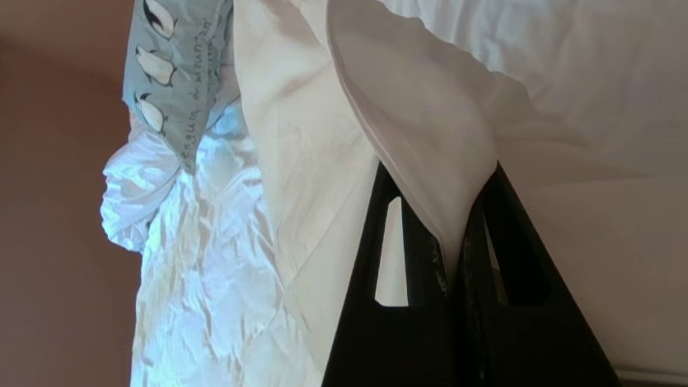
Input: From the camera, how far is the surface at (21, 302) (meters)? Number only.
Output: 2.210
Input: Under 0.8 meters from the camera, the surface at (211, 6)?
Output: no
